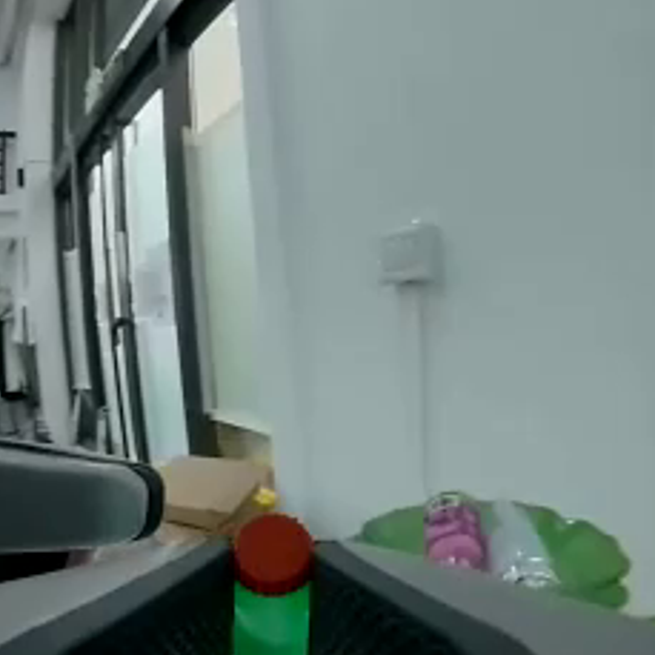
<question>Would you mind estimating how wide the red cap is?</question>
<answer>1.9 centimetres wide.</answer>
